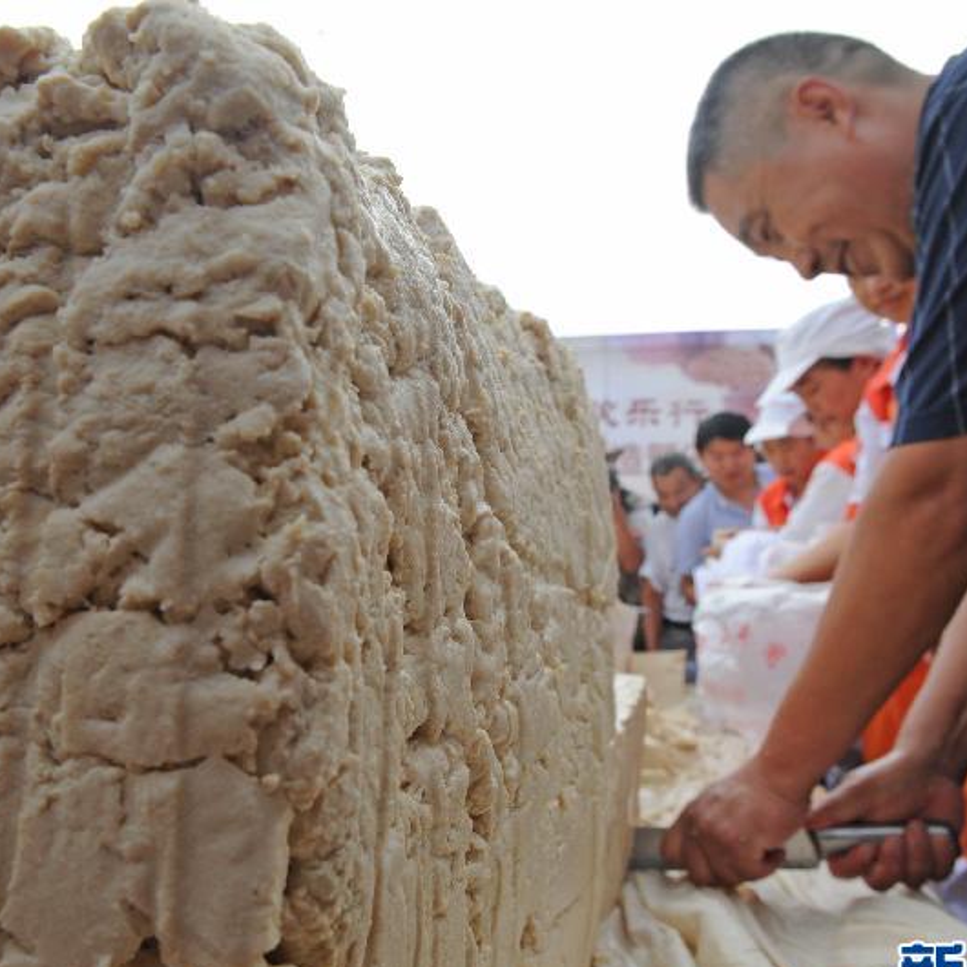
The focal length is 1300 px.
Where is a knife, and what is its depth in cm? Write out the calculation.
Position in the image: (794, 849)
Endpoints: (630, 856), (955, 831)
Size in pixels = sqrt((955 - 630)^2 + (856 - 831)^2) = 326 px
Actual size ≈ 28.0 cm
Distance from the camera = focal length * actual size / size in pixels = 1300 * 28.0 / 326 = 111.7 cm
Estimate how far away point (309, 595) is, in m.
0.536
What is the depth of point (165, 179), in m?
0.563
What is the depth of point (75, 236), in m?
0.570
